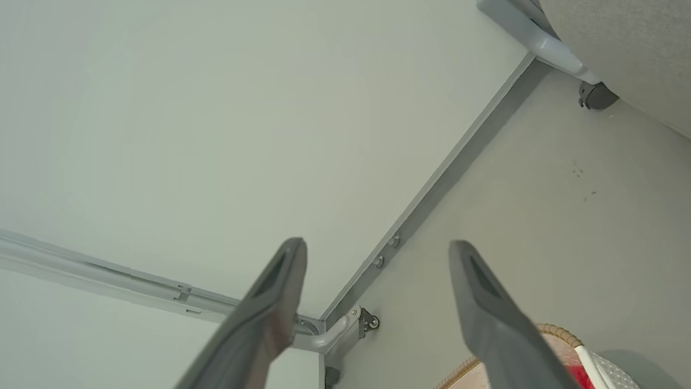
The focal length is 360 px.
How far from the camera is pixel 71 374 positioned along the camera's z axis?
0.683 metres

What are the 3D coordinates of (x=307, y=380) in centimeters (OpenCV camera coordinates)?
(-10.0, 49.3, 92.0)

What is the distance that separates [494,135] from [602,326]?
490 mm

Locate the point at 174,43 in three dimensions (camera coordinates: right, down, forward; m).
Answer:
(-0.312, -0.275, 0.683)

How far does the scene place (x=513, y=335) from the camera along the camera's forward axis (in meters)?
0.072

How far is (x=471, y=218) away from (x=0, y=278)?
1.012 metres

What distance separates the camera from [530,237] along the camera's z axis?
620 millimetres

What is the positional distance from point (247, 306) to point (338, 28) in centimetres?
68.4

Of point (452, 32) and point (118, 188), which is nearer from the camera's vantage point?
point (452, 32)

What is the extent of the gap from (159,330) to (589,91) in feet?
3.286

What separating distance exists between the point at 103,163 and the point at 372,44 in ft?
2.037

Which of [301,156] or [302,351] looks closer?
[301,156]

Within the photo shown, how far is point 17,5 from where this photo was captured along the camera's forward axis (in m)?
0.623

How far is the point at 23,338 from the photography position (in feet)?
2.246

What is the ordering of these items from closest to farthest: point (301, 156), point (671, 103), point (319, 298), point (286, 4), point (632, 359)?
point (671, 103)
point (632, 359)
point (286, 4)
point (301, 156)
point (319, 298)

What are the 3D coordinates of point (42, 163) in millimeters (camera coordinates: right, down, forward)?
(-646, -66, 781)

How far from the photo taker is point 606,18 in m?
0.288

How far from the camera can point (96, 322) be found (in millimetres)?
779

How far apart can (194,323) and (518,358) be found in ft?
3.166

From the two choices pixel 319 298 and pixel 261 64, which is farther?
pixel 319 298

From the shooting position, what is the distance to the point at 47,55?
2.197ft

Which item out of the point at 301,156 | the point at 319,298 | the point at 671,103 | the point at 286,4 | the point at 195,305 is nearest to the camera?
the point at 671,103

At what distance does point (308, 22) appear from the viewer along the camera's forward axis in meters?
0.676
